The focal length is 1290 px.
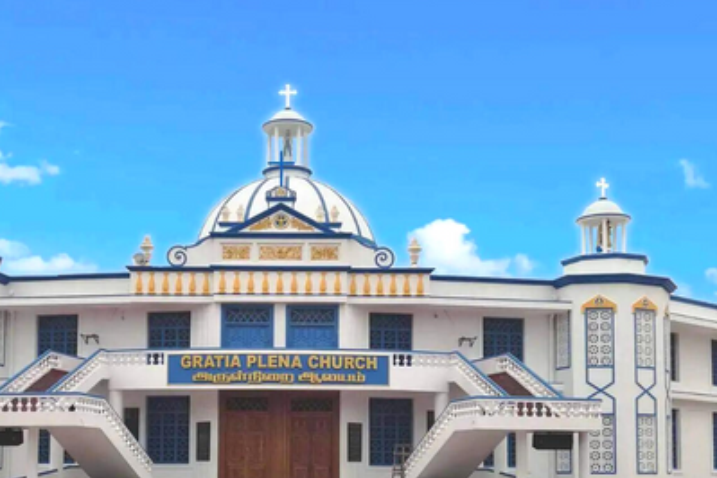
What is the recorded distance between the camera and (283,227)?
33.3 m

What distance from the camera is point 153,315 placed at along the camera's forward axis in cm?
3363

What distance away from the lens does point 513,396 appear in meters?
29.2

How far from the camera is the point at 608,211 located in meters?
34.6

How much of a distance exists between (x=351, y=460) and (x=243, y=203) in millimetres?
9154

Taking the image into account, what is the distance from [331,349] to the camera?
3126 centimetres

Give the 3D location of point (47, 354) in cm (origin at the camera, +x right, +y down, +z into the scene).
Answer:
(-753, 281, 3099)

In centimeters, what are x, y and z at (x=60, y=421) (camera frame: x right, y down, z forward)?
(-639, 391, 2746)

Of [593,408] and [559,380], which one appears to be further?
[559,380]

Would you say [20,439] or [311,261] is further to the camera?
[311,261]

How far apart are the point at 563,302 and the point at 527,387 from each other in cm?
363

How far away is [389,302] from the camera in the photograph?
3281cm

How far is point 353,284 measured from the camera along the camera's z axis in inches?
1294

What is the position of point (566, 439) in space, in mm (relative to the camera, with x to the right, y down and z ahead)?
(4557, 4389, 28677)

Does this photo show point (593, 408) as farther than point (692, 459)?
No

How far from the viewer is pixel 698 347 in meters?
37.1

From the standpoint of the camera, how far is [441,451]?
29096 millimetres

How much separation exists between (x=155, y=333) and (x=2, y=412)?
258 inches

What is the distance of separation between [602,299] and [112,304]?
41.0 feet

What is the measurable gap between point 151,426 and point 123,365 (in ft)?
8.24

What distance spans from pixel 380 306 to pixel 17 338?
963 cm
